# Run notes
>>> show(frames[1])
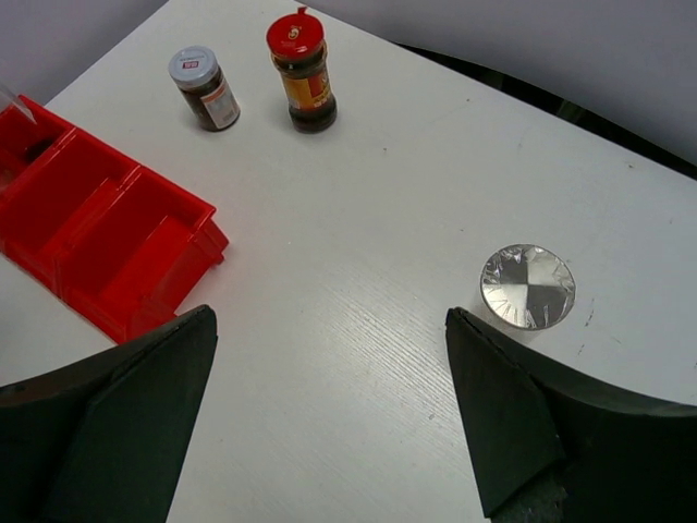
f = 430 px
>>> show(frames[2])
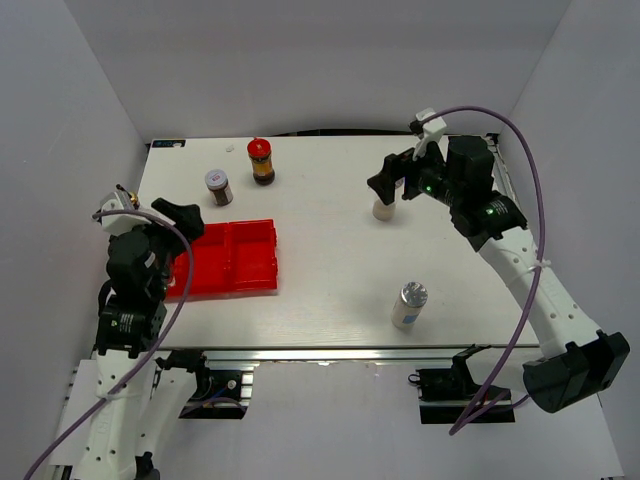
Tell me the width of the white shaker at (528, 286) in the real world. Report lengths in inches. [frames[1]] 2.7
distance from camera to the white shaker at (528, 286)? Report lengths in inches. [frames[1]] 12.5
